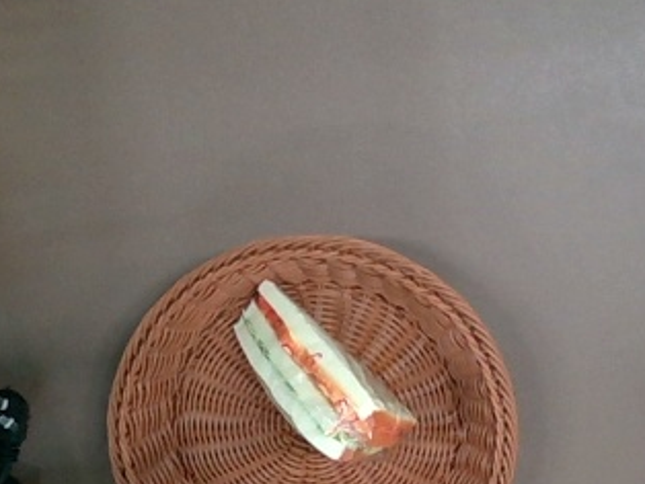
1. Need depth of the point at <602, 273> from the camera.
0.595 m.
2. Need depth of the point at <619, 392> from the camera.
0.601 m.
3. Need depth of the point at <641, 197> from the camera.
0.589 m.
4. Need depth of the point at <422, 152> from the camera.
0.595 m.
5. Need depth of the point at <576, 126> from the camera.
0.587 m.
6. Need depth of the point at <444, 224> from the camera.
0.598 m.
